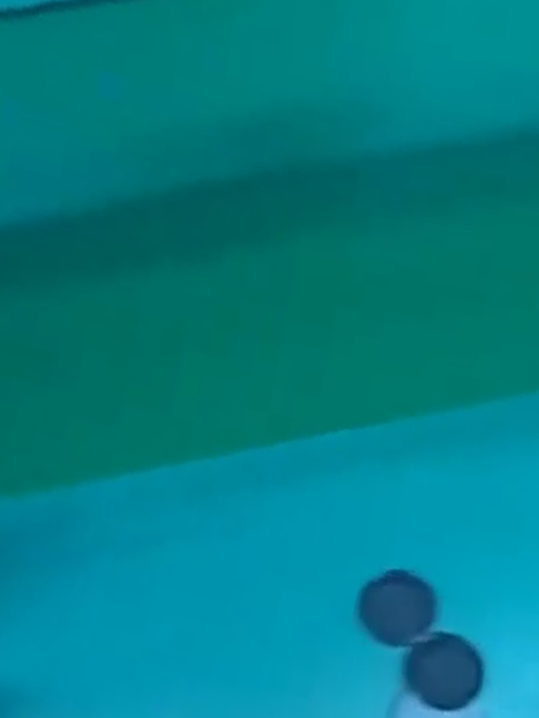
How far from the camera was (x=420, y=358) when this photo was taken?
0.983m

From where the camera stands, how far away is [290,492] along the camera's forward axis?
0.667 metres

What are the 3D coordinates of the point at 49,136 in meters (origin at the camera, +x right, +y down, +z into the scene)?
(-0.318, -0.320, 1.353)

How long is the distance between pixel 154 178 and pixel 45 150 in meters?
0.178

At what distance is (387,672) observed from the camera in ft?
1.977

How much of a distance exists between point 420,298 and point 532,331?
12.2 cm

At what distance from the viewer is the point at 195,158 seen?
1.476 m

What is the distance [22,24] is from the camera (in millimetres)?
1270

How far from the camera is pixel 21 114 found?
1.319 metres

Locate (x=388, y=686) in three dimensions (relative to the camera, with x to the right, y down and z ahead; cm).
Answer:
(7.8, 21.4, 59.7)

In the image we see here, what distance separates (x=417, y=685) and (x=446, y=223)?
1.811 feet

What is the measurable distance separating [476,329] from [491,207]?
13.1 centimetres

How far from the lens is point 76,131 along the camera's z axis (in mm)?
1374

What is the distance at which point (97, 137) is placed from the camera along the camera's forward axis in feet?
4.570

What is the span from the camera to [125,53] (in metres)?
1.367

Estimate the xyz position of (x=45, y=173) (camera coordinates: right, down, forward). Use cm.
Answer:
(-32.8, -27.1, 137.2)
